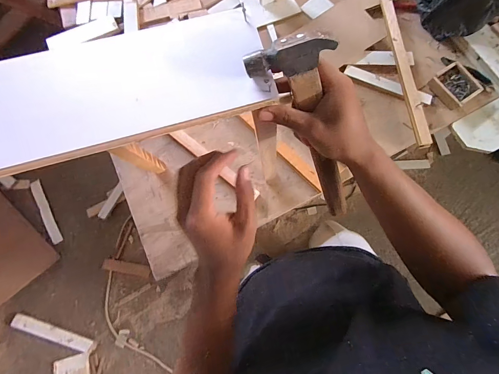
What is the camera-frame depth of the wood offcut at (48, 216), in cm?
143.9
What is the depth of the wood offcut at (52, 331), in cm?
124.5
